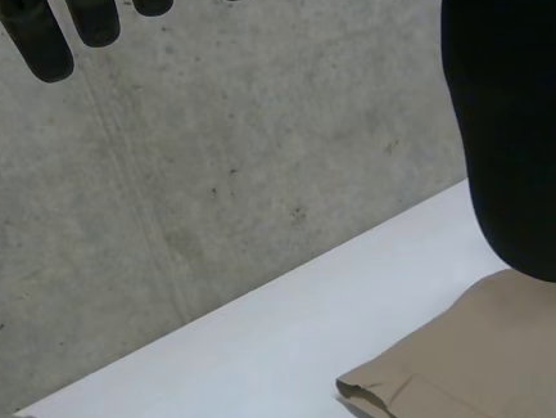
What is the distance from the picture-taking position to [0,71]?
1.881ft

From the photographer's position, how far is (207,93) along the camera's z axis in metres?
0.695

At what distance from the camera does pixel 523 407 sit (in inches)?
12.46

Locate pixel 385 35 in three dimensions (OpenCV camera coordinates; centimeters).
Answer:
(17.9, -29.0, 84.1)

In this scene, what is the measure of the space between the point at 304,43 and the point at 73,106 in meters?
0.358

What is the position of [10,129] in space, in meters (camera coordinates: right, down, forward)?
(-0.319, -0.095, 0.579)

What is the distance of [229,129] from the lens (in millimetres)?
710

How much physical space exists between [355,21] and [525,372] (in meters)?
0.625

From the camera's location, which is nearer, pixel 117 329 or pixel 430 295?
pixel 430 295

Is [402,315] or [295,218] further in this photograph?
[295,218]

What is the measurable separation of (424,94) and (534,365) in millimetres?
619

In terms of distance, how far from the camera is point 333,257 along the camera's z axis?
0.738m

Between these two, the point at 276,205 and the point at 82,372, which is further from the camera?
the point at 276,205

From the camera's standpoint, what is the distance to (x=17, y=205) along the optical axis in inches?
22.96

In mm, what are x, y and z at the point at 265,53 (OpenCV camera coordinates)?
(-19, -230, 736)

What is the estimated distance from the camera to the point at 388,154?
2.762ft

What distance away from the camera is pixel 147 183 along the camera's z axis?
656 mm

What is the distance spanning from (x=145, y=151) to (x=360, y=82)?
36.9cm

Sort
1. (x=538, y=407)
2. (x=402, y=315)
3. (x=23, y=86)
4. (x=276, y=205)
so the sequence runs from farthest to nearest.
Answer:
1. (x=276, y=205)
2. (x=23, y=86)
3. (x=402, y=315)
4. (x=538, y=407)

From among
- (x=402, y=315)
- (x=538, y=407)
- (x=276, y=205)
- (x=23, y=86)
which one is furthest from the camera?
(x=276, y=205)

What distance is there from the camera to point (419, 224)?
75.3 cm

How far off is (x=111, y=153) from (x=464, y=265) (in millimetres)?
439

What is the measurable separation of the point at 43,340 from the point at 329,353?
1.179ft
